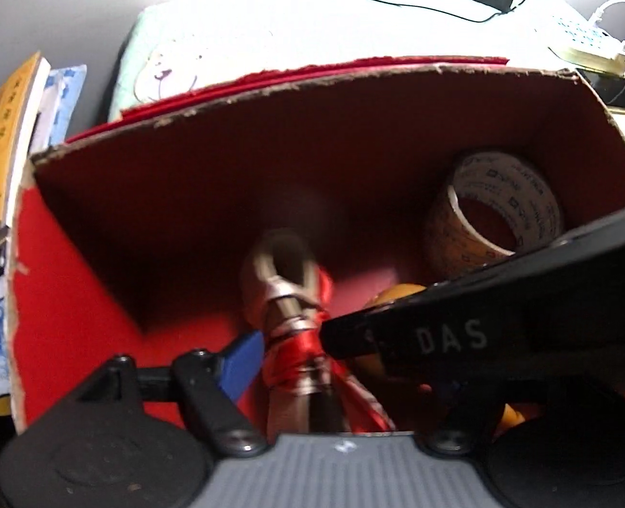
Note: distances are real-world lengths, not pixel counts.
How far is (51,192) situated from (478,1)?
0.570 m

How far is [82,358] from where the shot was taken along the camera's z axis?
133 millimetres

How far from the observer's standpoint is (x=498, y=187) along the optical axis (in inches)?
9.24

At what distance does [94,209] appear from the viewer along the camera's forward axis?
0.154 m

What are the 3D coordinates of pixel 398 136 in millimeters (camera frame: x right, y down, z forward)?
(44, -61, 175)

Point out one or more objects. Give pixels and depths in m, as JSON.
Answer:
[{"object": "bear-print mat", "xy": [169, 59], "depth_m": 0.327}, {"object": "tape roll", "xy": [496, 213], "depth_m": 0.252}, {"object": "red folded umbrella", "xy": [292, 314], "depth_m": 0.176}, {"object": "red cardboard box", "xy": [289, 131], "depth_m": 0.153}]

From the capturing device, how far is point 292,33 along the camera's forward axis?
342 millimetres

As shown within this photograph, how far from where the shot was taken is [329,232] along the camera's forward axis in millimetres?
242

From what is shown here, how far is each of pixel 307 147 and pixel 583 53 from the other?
1.528ft

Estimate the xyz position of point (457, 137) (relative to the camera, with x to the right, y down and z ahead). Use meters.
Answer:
(0.083, -0.068, 0.188)

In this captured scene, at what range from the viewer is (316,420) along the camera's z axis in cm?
15.1

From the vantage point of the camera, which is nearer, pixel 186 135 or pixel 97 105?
pixel 186 135

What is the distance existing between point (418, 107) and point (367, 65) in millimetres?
36

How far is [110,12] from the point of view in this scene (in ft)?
1.196

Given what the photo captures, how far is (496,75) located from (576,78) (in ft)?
0.195

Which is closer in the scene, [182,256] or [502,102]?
[502,102]

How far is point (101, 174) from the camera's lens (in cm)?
13.6

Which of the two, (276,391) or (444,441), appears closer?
(444,441)
